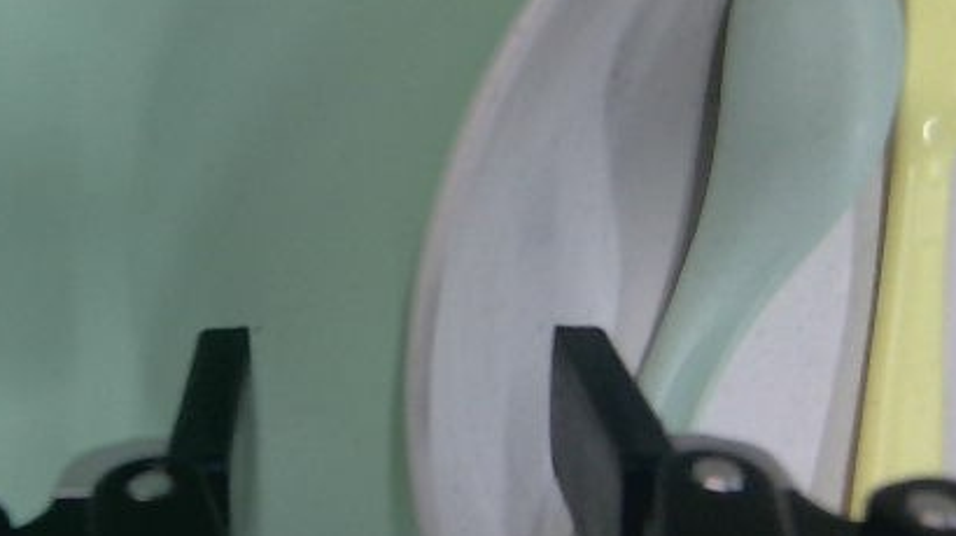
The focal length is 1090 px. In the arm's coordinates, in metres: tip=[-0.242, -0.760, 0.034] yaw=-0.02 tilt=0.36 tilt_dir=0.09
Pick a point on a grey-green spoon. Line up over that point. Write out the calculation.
Grey-green spoon: at (812, 47)
Where the gripper would land: (357, 354)
Offset right in the image ≈ 0.070 m
Offset up in the image ≈ 0.048 m
Image right, in the arm's axes = (cos(yaw), sin(yaw)) = (cos(-0.02), sin(-0.02)) = (1.000, -0.020)
Image up, in the arm's axes = (-sin(yaw), cos(yaw)) = (0.020, 1.000)
Move = offset right × image right + offset up × image up = 0.070 × (1.000, -0.020) + 0.048 × (0.020, 1.000) = (0.071, 0.047) m
Target = tip + move = (-0.242, -0.760) + (0.071, 0.047) = (-0.171, -0.713) m
Distance to move = √(0.071² + 0.047²) = 0.085 m
Already lined up (within 0.02 m)? 0.085 ≥ 0.02, so no
